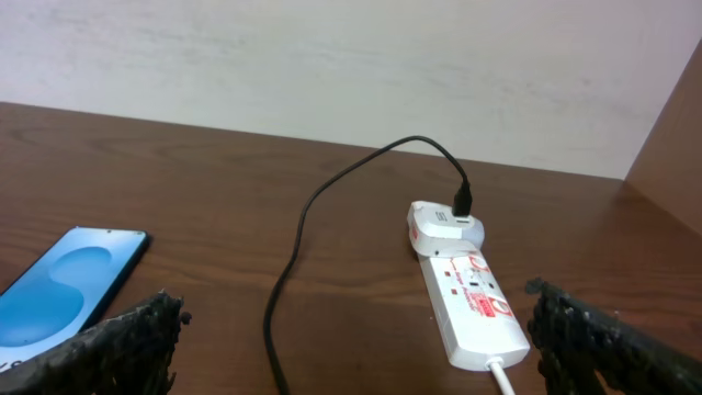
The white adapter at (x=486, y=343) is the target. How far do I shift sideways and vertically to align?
Adjust 3.9 in right and 5.3 in down.
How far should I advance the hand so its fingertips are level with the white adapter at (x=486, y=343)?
About 4.7 in, forward only.
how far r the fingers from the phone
approx 11.0 in
